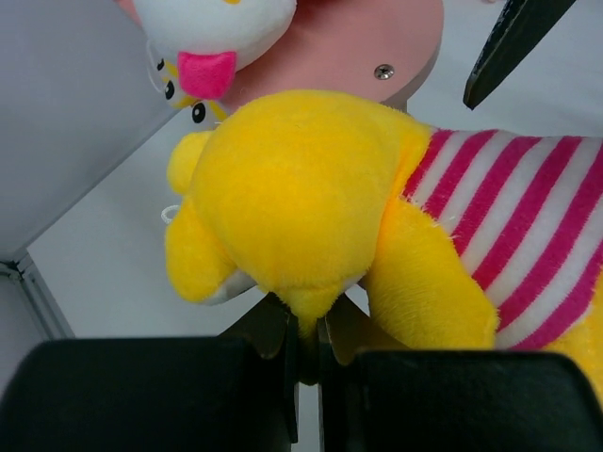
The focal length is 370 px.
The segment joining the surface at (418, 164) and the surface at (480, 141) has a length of 21 millimetres.
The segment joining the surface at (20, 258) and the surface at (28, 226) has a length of 73 millimetres.
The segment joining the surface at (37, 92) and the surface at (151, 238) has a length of 309 millimetres.
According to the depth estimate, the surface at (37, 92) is 619 millimetres from the camera.
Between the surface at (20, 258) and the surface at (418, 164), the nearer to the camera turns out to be the surface at (418, 164).
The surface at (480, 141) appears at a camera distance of 114 millimetres.
